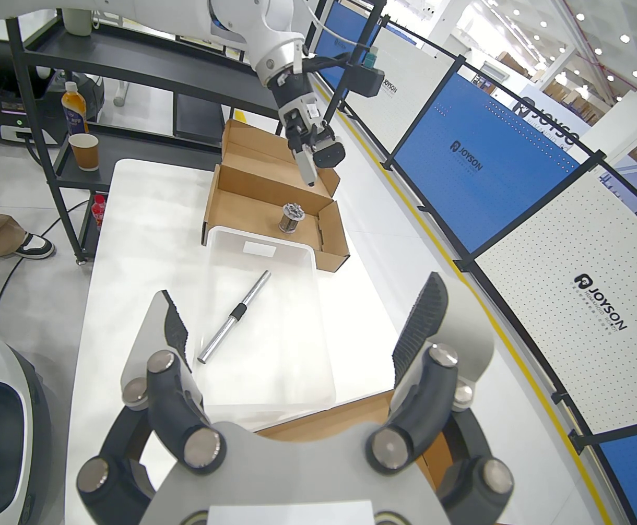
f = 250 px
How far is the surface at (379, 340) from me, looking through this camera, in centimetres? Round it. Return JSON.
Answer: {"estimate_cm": 54}
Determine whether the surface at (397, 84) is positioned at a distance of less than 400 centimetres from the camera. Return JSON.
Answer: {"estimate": true}
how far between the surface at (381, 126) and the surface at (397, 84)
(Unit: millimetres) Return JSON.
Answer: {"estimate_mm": 402}
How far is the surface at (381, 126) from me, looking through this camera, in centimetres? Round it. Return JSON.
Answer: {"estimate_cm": 263}
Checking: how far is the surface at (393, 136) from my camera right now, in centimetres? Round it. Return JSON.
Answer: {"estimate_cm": 252}
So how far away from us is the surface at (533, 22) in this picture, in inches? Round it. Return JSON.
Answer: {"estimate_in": 119}
